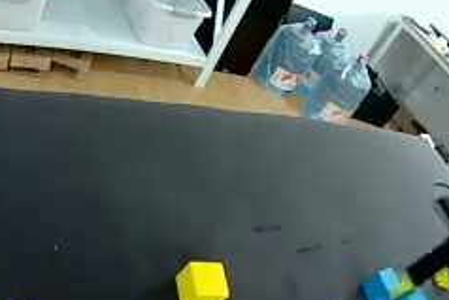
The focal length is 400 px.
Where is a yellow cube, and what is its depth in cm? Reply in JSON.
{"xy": [204, 280], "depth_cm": 30.2}
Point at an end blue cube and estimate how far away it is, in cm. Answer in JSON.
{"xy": [380, 285], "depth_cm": 38.4}
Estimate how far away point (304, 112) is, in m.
2.223
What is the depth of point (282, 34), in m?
2.048
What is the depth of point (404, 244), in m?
0.499
